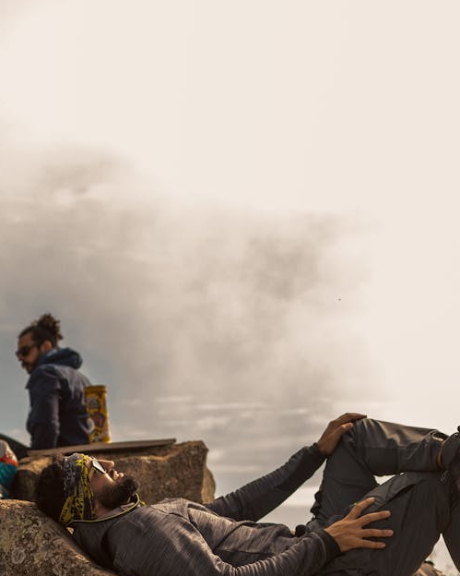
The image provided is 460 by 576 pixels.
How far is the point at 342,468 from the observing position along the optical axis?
598cm

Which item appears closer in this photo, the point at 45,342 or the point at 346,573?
the point at 346,573

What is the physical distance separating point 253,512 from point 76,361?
5990 mm

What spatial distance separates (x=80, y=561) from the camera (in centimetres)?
458

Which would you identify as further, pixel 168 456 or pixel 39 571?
pixel 168 456

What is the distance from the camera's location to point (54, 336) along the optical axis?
11.7 m

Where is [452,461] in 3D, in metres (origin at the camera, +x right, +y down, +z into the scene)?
(1.44, 1.13, 5.06)

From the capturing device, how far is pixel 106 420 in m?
12.6

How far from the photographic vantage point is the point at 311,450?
6295 millimetres

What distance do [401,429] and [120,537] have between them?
2.27 meters

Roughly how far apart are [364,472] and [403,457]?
517mm

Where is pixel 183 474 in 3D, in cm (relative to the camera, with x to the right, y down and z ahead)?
(-69, 280, 1169)

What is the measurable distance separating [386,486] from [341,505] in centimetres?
91

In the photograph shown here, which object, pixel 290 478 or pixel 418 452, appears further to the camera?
pixel 290 478

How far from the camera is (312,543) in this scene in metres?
4.59

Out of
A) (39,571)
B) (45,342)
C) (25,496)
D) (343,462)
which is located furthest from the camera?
(45,342)

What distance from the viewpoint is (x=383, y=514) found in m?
4.74

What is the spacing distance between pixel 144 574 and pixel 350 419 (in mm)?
2308

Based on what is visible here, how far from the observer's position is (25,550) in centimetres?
469

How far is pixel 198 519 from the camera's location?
204 inches

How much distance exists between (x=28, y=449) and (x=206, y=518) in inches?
252

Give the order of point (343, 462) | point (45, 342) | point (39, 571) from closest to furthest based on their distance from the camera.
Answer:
point (39, 571)
point (343, 462)
point (45, 342)

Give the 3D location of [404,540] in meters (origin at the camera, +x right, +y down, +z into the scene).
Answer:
(1.08, 1.56, 4.79)
